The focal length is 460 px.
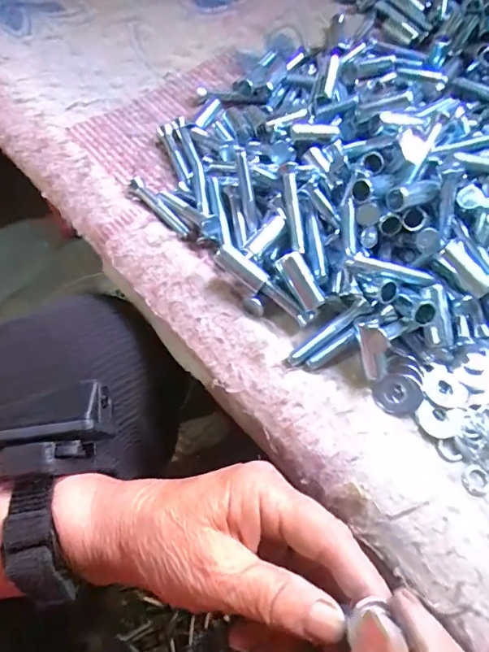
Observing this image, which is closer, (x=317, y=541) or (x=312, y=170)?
(x=317, y=541)

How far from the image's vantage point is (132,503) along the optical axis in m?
0.20

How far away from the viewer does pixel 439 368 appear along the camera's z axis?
0.26 m

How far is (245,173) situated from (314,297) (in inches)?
3.41

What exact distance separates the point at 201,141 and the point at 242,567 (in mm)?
273

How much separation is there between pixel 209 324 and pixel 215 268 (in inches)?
1.56

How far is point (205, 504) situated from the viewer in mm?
195

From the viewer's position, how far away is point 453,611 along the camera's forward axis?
20.7cm

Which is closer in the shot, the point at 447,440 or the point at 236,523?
the point at 236,523

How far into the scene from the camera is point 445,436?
24.3 centimetres

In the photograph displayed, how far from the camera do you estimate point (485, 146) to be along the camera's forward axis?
26.7 centimetres

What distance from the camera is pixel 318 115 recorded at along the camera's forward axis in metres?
0.31

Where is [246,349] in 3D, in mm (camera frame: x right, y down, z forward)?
(1, 13, 263)

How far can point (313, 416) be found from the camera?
24.6 cm

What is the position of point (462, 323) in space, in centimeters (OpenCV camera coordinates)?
(12.2, -0.2, 25.5)

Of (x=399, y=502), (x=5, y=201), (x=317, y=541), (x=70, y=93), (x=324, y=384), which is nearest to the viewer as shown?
(x=317, y=541)

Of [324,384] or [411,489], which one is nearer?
[411,489]

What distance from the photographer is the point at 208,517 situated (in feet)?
0.63

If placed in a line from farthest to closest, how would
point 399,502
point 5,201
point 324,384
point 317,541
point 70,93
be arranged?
point 5,201 → point 70,93 → point 324,384 → point 399,502 → point 317,541

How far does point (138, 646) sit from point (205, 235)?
0.58 metres

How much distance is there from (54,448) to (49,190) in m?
0.19

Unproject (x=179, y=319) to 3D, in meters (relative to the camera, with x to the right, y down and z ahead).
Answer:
(-0.039, -0.004, 0.275)

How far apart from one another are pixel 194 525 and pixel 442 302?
0.561 feet
